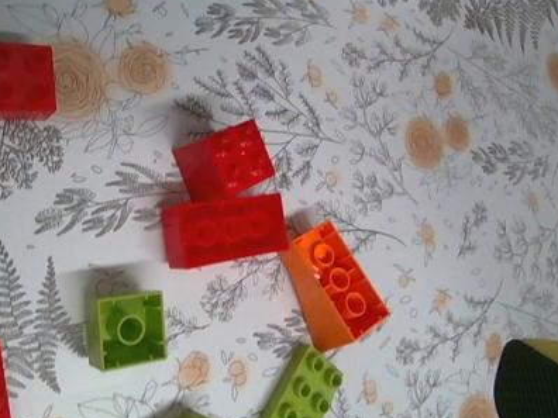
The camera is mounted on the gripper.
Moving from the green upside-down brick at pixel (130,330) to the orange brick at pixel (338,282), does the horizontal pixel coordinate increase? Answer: Yes
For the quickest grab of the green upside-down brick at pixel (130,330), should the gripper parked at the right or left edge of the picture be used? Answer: Left
